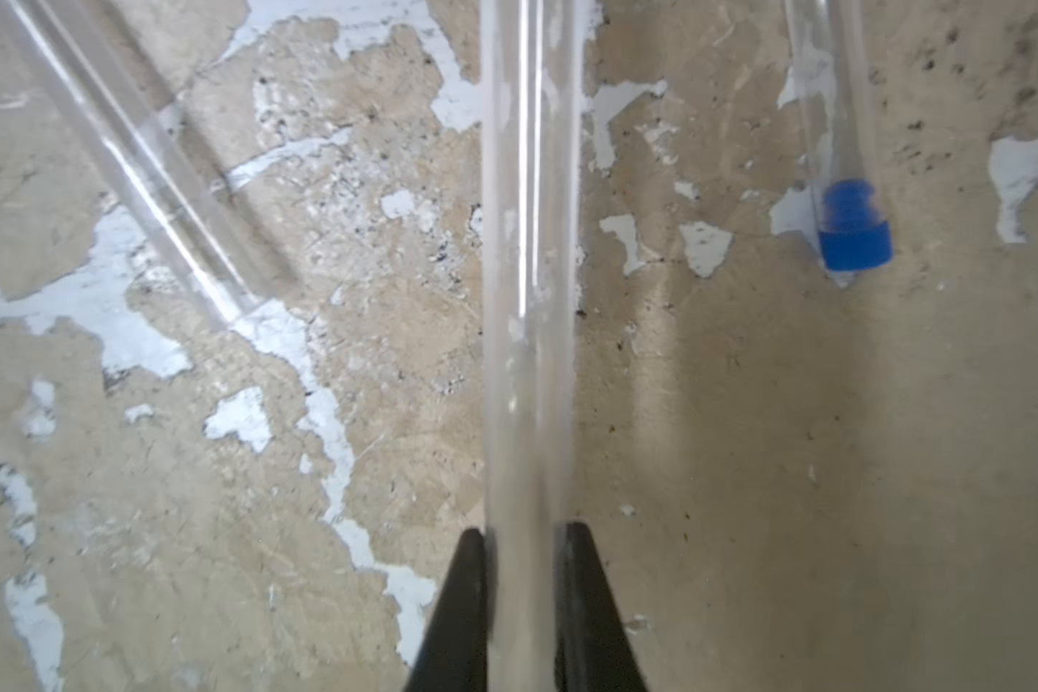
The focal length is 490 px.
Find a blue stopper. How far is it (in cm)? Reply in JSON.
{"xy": [856, 237], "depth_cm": 12.4}
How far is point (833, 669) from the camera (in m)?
0.167
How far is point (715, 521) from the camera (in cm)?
14.9
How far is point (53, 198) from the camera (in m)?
0.109
